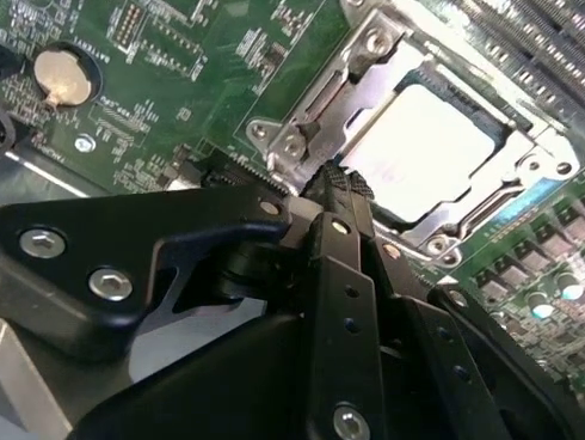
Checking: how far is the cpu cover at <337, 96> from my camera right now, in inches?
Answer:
6.1 in
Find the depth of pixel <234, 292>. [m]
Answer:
0.108 m
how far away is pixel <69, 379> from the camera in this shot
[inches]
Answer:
2.6 in
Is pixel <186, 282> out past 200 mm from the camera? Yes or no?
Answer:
no
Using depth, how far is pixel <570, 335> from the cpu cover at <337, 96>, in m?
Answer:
0.157 m
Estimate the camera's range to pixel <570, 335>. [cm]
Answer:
21.2 cm
